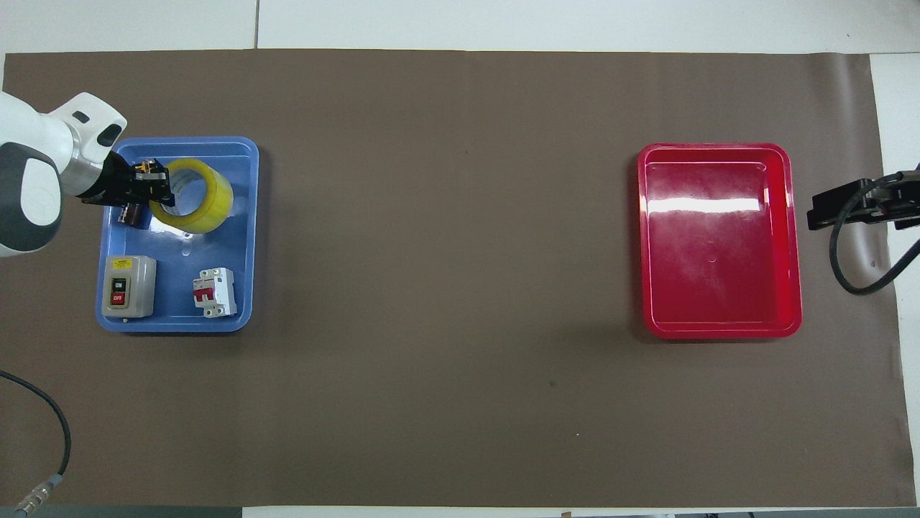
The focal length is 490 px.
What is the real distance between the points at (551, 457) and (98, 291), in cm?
80.6
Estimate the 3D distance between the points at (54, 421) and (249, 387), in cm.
33.1
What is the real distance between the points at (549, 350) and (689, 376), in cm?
24.2
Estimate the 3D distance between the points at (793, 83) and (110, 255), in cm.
122.8
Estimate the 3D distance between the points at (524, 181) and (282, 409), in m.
0.572
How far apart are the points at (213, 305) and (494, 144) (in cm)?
54.0
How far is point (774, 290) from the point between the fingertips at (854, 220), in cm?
35.9
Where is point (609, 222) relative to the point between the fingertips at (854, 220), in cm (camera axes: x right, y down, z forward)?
-15.5, -2.3, 34.3
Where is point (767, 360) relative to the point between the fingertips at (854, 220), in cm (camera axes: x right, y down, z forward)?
10.8, 21.3, 32.1
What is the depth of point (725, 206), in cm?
86.1
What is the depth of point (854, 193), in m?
0.431
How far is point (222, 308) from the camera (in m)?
0.796
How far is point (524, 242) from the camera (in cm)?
85.5
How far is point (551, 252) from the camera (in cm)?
85.7
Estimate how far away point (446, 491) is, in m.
0.814
